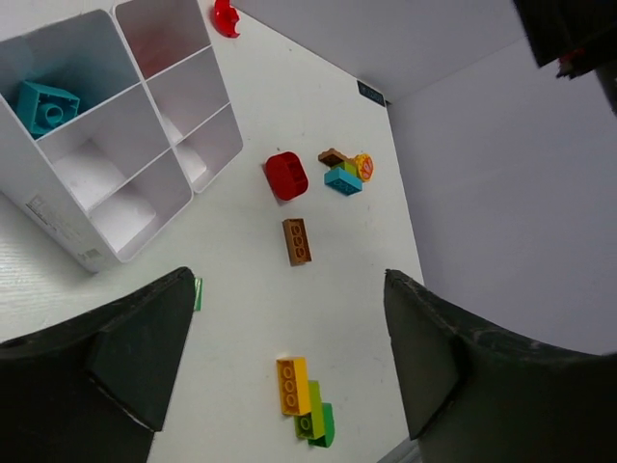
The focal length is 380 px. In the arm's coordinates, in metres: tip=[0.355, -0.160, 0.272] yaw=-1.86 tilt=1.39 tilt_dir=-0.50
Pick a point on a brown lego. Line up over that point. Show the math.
Brown lego: pixel (294, 229)
Where the gripper would land: (65, 338)
Offset right in the picture ≈ 0.250 m
Offset up in the picture ≈ 0.177 m
Picture right, in the arm's axes = (cos(yaw), sin(yaw)) = (cos(-1.86), sin(-1.86)) = (-0.285, -0.958)
Picture up, in the arm's axes = (-sin(yaw), cos(yaw)) = (0.958, -0.285)
Move = offset right * picture right + offset up * picture up = 0.250 * (-0.285, -0.958) + 0.177 * (0.958, -0.285) = (0.098, -0.290) m
Goal = tip + move = (0.355, -0.160) + (0.098, -0.290) = (0.453, -0.450) m
Length of the move = sqrt(0.098^2 + (-0.290)^2) = 0.306 m
Lined up before moving (within 0.02 m)? 0.306 >= 0.02, so no
